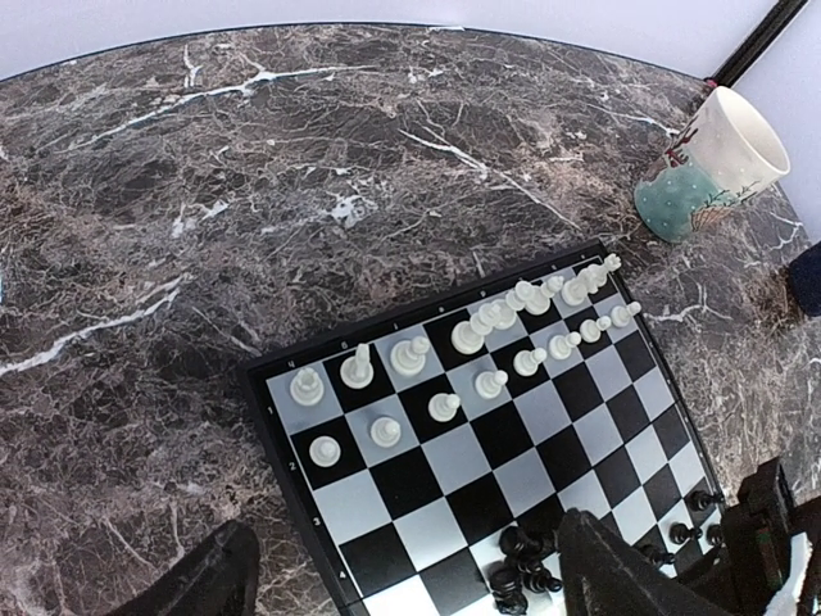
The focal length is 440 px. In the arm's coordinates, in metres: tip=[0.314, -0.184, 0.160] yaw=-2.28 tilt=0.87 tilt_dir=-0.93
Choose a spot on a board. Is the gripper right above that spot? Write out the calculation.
Board: at (400, 522)
Spot straight below the gripper: (346, 517)
Offset right in the image ~ 0.029 m
Offset up in the image ~ -0.003 m
Image right, in the arm's axes = (cos(yaw), sin(yaw)) = (cos(-2.28), sin(-2.28)) = (-0.651, -0.759)
Image up, in the arm's axes = (-sin(yaw), cos(yaw)) = (0.759, -0.651)
Move = offset right * image right + offset up * image up = 0.029 * (-0.651, -0.759) + (-0.003) * (0.759, -0.651) = (-0.021, -0.020) m
Goal = tip + move = (0.314, -0.184) + (-0.021, -0.020) = (0.293, -0.204) m
Length of the move = sqrt((-0.021)**2 + (-0.020)**2) = 0.029 m
Lined up (within 0.02 m)? 0.029 >= 0.02, so no
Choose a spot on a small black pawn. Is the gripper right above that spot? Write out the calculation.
Small black pawn: at (680, 533)
Spot straight below the gripper: (346, 517)
Offset right in the image ~ 0.224 m
Offset up in the image ~ -0.036 m
Image right, in the arm's axes = (cos(yaw), sin(yaw)) = (cos(-2.28), sin(-2.28)) = (-0.651, -0.759)
Image up, in the arm's axes = (-sin(yaw), cos(yaw)) = (0.759, -0.651)
Move = offset right * image right + offset up * image up = 0.224 * (-0.651, -0.759) + (-0.036) * (0.759, -0.651) = (-0.173, -0.147) m
Goal = tip + move = (0.314, -0.184) + (-0.173, -0.147) = (0.141, -0.331) m
Length of the move = sqrt((-0.173)**2 + (-0.147)**2) = 0.227 m
Lined up (within 0.02 m)? 0.227 >= 0.02, so no
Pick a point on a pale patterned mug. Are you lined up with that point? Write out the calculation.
Pale patterned mug: at (727, 154)
Spot straight below the gripper: (346, 517)
Offset right in the image ~ 0.265 m
Offset up in the image ~ 0.223 m
Image right, in the arm's axes = (cos(yaw), sin(yaw)) = (cos(-2.28), sin(-2.28)) = (-0.651, -0.759)
Image up, in the arm's axes = (-sin(yaw), cos(yaw)) = (0.759, -0.651)
Move = offset right * image right + offset up * image up = 0.265 * (-0.651, -0.759) + 0.223 * (0.759, -0.651) = (-0.003, -0.346) m
Goal = tip + move = (0.314, -0.184) + (-0.003, -0.346) = (0.311, -0.530) m
Length of the move = sqrt((-0.003)**2 + (-0.346)**2) = 0.346 m
Lined up (within 0.02 m)? 0.346 >= 0.02, so no
